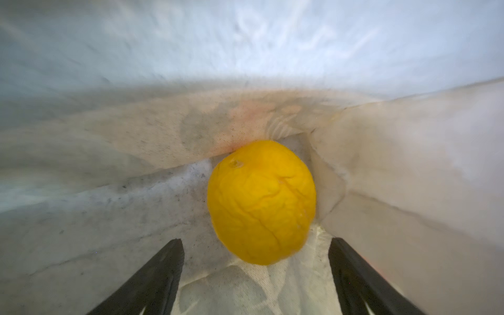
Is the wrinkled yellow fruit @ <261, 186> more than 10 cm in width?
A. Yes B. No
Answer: B
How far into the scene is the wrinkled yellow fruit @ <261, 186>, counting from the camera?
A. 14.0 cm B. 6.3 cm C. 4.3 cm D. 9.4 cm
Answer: D
